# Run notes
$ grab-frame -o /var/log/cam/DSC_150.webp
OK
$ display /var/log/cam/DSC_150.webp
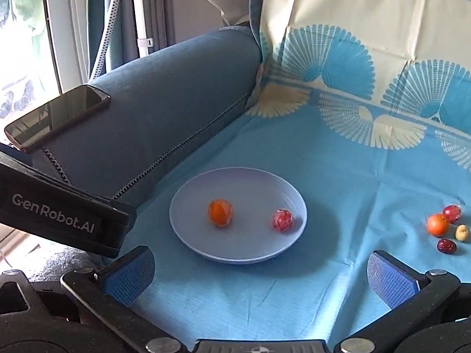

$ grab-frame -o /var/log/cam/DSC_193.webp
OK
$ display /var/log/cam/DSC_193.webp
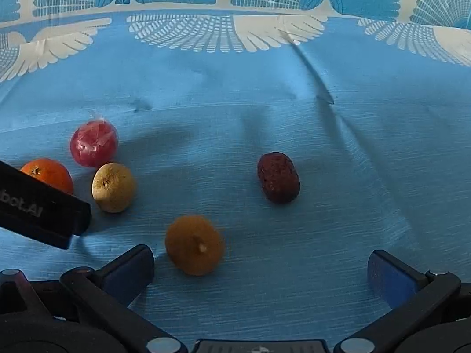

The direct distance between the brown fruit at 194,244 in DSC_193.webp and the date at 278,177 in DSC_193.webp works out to 62 millimeters.
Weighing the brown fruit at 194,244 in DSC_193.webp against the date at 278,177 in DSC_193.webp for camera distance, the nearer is the brown fruit.
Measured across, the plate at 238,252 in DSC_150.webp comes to 200 millimeters.
